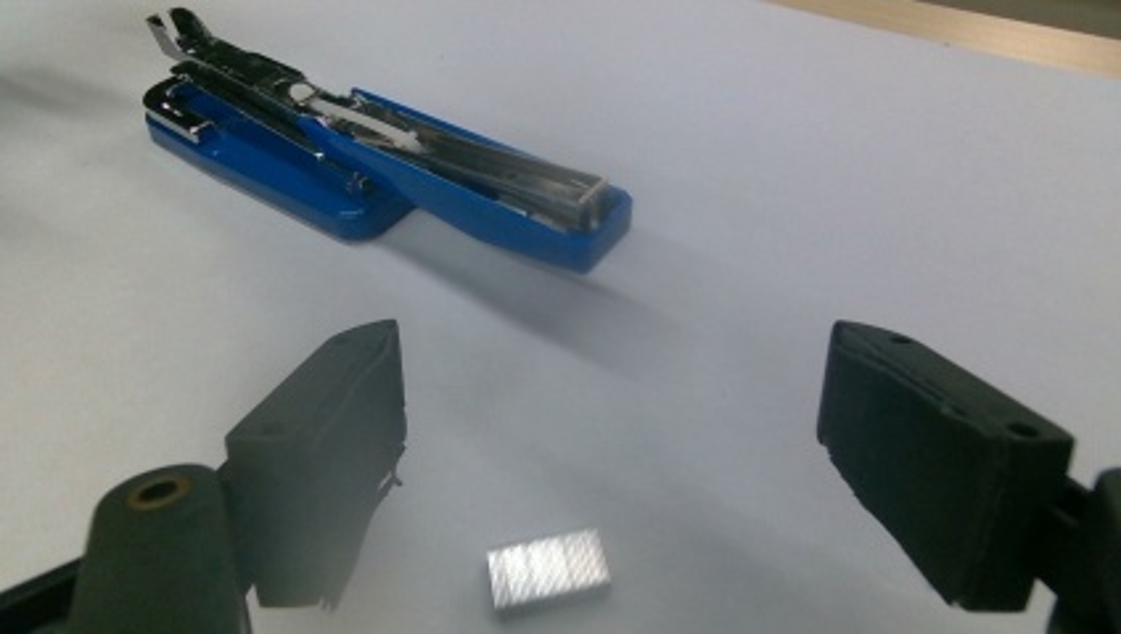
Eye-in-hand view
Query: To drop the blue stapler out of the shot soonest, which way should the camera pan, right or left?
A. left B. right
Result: B.
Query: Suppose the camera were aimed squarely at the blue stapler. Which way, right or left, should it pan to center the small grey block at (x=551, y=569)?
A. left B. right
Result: B.
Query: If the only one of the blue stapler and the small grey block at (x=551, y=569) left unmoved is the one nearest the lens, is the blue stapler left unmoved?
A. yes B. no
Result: B.
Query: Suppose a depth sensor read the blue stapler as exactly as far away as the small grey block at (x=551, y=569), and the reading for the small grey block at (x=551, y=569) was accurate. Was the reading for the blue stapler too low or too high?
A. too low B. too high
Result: A.
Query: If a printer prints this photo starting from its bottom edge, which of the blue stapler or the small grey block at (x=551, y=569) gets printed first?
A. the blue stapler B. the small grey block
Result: B.
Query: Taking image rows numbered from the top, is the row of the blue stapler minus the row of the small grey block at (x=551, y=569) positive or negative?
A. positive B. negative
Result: B.
